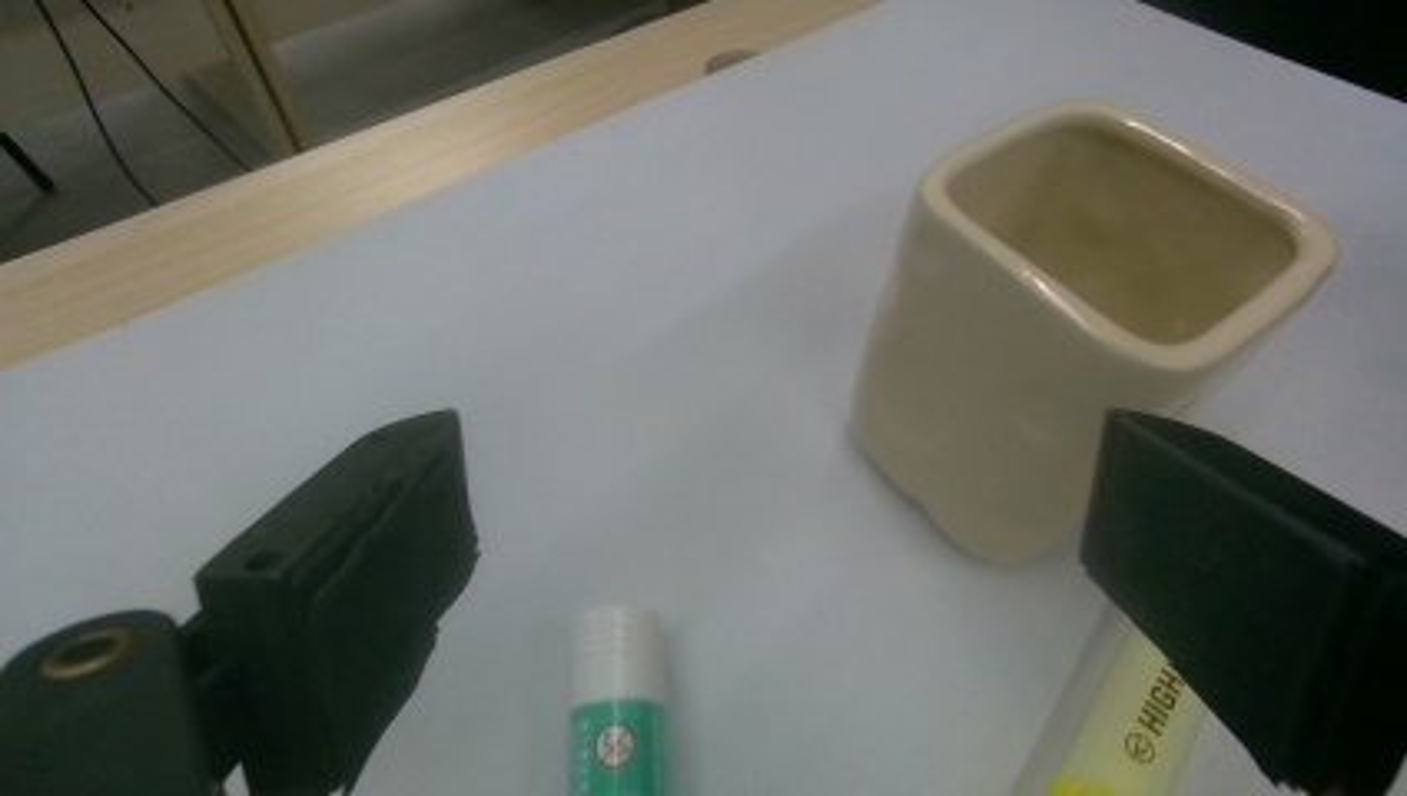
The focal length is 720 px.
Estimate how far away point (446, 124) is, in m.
0.407
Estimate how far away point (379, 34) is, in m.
1.705
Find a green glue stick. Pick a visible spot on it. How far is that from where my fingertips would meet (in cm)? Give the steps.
Where the fingertips would meet: at (765, 446), depth ≈ 11.4 cm
Green glue stick: at (618, 668), depth ≈ 18.8 cm
Ahead = object depth - fingertip depth = 18.8 - 11.4 = 7.4 cm
Right of the fingertips ≈ -3.2 cm
Down from the fingertips ≈ 6.3 cm
Straight-line distance = √(ahead² + right² + down²) = √(7.4² + (-3.2)² + 6.3²) = 10.2 cm
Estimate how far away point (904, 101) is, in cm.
39.8
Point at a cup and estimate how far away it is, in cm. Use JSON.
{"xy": [1106, 257], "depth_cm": 22.2}
